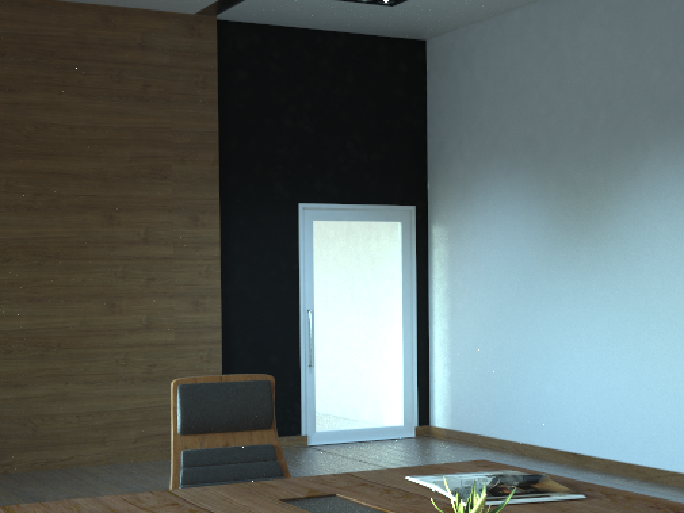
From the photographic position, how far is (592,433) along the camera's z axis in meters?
9.15

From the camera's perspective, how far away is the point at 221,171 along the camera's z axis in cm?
1035

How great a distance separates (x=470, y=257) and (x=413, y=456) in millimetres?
1900

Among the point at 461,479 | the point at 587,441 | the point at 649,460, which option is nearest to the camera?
the point at 461,479

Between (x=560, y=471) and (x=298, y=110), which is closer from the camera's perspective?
(x=560, y=471)

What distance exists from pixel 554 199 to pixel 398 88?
7.40 feet

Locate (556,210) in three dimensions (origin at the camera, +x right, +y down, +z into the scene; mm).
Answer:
(1708, -365, 9576)

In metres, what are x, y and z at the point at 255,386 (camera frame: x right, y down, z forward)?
(-0.32, 0.48, 4.42)

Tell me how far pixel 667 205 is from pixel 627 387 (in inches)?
54.7

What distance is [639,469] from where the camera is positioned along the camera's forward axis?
28.3 ft

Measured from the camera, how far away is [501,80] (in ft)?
33.6

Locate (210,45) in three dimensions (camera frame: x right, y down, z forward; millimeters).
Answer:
(-1104, -1773, 10227)

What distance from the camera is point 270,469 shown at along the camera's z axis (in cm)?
437

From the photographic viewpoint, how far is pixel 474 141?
10607mm

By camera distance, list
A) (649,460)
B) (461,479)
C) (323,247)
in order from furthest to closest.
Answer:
1. (323,247)
2. (649,460)
3. (461,479)

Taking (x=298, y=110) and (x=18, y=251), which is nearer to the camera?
(x=18, y=251)

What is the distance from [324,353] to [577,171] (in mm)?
2901

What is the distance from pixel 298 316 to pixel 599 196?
2965 mm

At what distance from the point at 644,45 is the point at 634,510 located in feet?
19.4

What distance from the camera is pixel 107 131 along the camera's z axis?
9.79 meters

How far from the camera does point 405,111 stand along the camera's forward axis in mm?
11210

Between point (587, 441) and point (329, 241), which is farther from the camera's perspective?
point (329, 241)

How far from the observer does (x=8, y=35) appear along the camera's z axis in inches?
372
